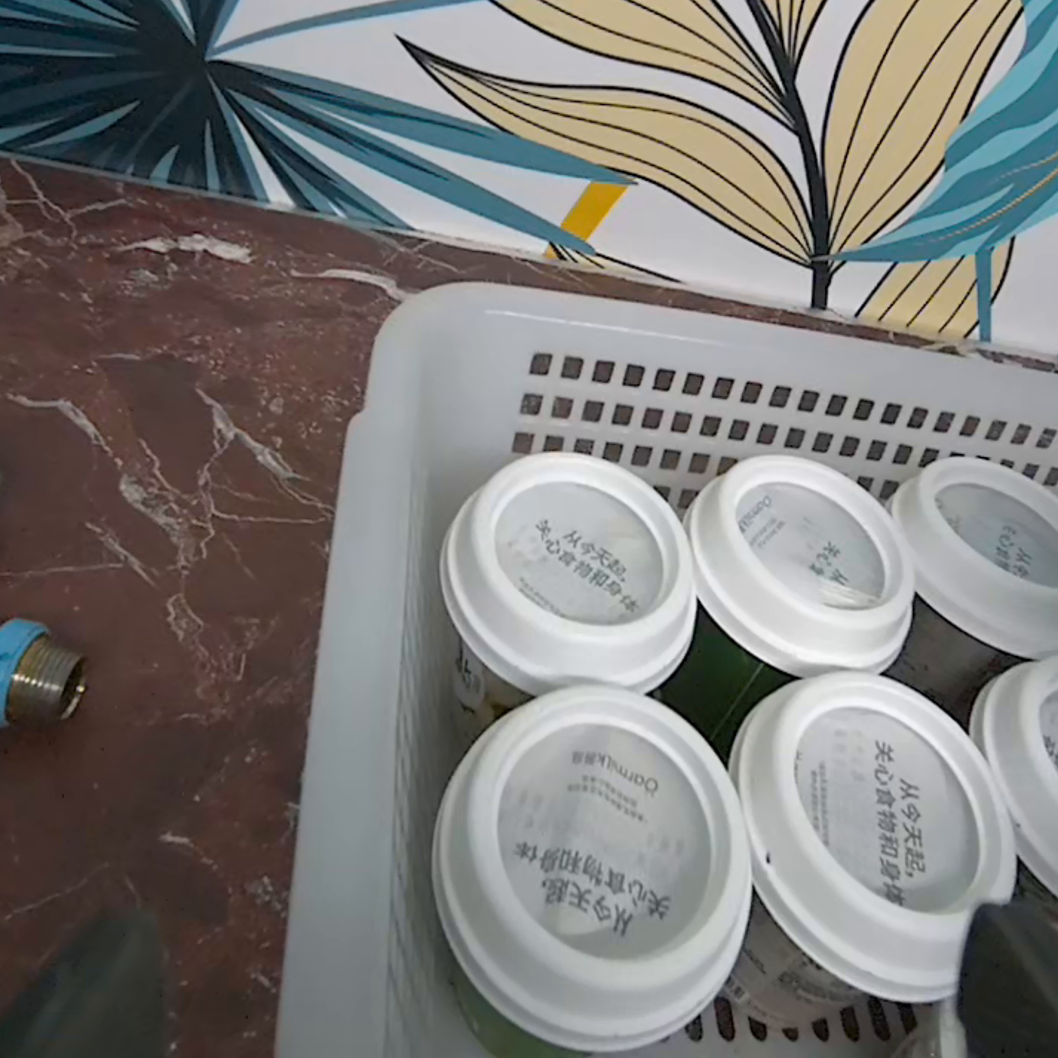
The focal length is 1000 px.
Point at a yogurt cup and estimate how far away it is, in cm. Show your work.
Location: (585, 834)
Endpoints: (438, 908), (745, 831)
Size in pixels = √((745 − 438)² + (908 − 831)²) = 317 px
Physical size ≈ 6.9 cm
Depth = focal length × physical size / size in pixels = 1000 × 6.9 / 317 = 21.8 cm
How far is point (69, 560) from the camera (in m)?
0.331
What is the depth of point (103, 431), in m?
0.371
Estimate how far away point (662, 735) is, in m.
0.240
